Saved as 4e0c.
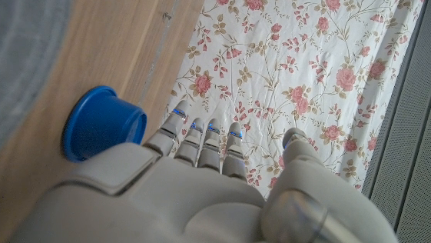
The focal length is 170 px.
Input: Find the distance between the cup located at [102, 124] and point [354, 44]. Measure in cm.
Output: Somewhere around 87.1cm.
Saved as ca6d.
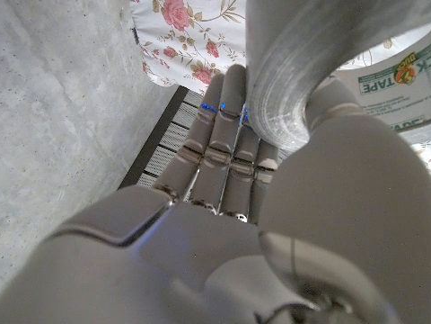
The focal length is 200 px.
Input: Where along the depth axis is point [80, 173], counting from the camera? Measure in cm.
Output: Depth: 91.0cm.
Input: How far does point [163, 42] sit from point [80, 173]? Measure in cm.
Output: They're about 60.6cm apart.
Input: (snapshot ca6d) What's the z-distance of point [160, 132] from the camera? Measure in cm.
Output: The depth is 146.8cm.
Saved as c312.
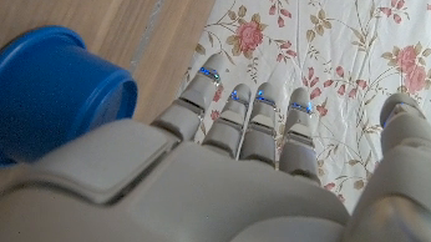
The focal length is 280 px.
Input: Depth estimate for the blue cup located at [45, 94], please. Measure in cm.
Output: It's 15.8cm away.
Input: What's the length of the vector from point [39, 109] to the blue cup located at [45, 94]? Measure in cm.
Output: Roughly 0.7cm.
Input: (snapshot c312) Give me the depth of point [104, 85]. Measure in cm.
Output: Estimated at 16.5cm.
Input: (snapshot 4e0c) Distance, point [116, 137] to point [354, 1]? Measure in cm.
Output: roughly 92.8cm
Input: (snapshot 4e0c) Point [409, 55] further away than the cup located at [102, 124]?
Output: yes
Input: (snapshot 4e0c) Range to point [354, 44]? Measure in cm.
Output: Looks like 67.0cm.
